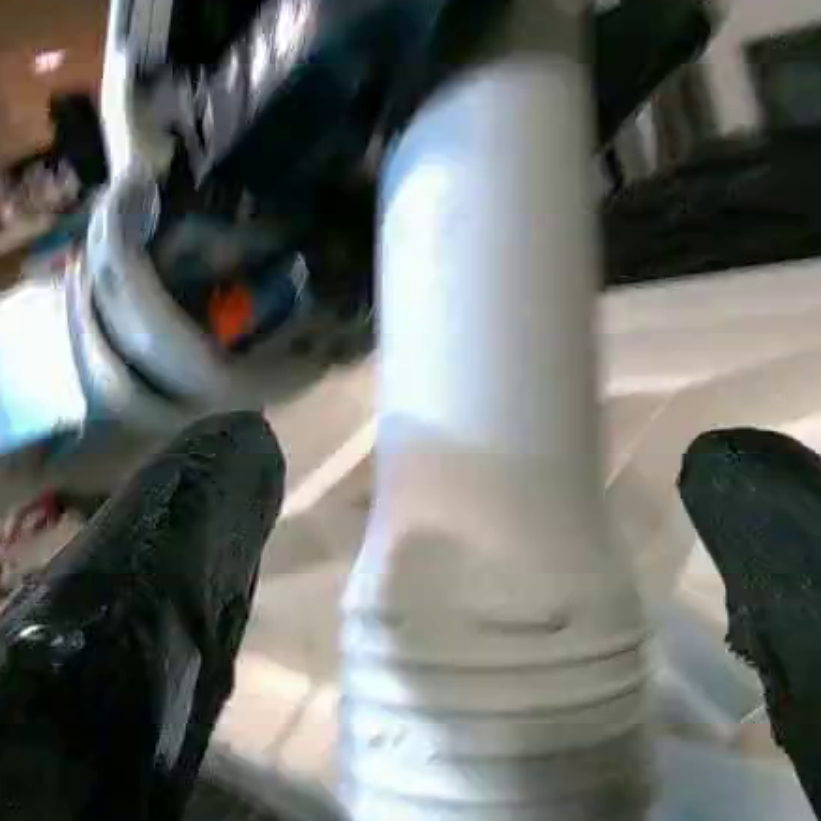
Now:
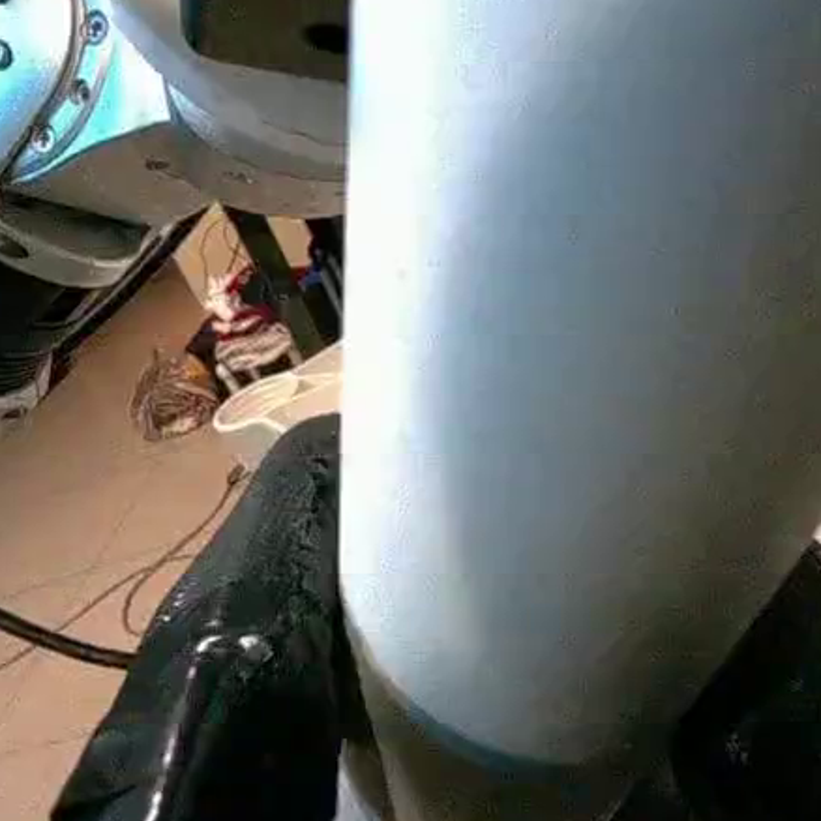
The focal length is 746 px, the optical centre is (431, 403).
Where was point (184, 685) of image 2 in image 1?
on the gripper
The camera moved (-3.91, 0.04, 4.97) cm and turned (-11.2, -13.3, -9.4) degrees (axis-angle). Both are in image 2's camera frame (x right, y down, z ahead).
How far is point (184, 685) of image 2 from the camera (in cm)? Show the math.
In image 1: it moves with the camera, so can't triangulate
Estimated depth ≈ 6.3 cm
